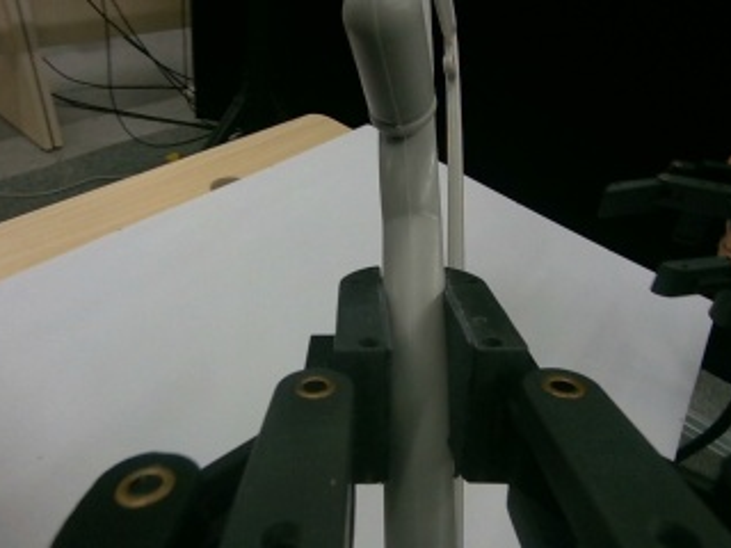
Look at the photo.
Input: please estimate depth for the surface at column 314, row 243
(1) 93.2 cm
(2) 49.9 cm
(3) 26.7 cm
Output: 2
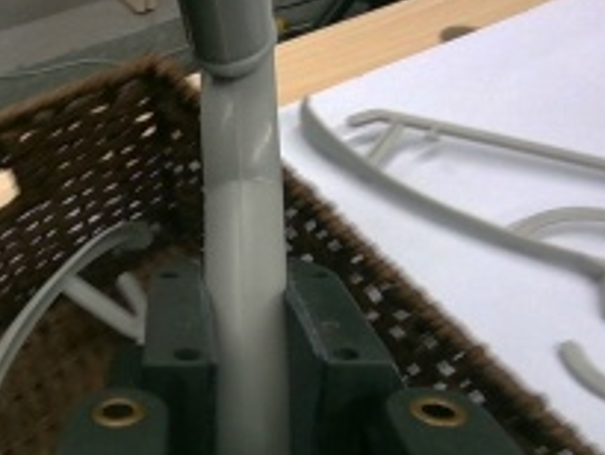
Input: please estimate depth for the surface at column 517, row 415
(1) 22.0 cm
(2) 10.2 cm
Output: 1
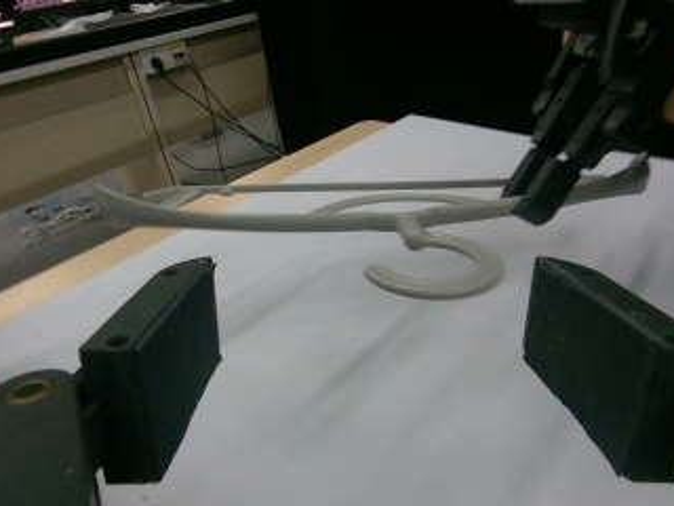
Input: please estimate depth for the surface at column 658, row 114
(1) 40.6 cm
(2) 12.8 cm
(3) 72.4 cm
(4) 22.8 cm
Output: 4
